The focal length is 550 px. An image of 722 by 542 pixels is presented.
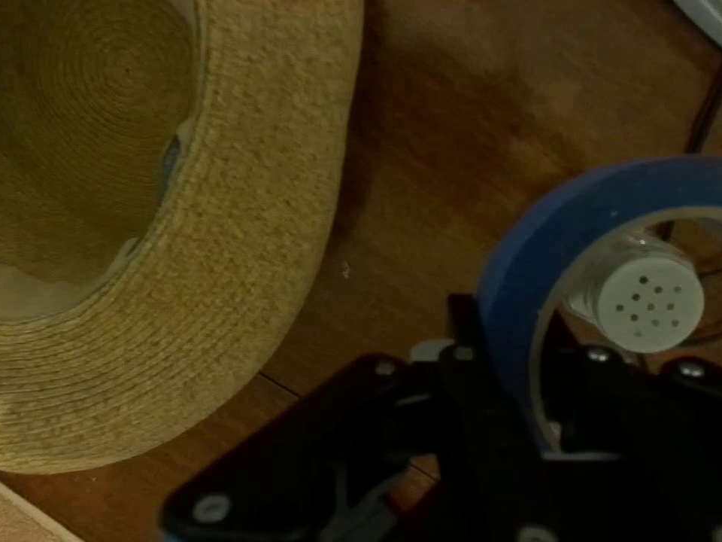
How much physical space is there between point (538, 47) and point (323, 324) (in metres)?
0.197

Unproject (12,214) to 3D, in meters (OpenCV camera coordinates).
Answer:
(-0.182, -0.029, 0.302)

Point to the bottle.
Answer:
(653, 305)

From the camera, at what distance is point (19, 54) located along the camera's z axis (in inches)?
12.36

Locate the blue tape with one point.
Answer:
(702, 181)

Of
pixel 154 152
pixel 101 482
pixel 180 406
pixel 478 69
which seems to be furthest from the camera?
pixel 101 482

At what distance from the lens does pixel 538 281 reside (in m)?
0.139

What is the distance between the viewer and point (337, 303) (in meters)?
0.337

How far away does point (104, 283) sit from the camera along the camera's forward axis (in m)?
0.232

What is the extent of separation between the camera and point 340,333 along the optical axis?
34.3 centimetres

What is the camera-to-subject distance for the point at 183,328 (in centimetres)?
22.3

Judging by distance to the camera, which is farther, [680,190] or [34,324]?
[34,324]

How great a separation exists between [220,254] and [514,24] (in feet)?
0.614

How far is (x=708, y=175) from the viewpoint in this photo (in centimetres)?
13.3

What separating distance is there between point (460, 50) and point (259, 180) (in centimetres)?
13.9

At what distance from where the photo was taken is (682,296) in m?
0.173

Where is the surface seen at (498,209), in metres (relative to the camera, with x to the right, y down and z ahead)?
(0.078, -0.035, 0.307)

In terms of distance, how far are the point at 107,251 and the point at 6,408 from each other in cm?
10.4

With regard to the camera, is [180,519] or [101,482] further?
[101,482]
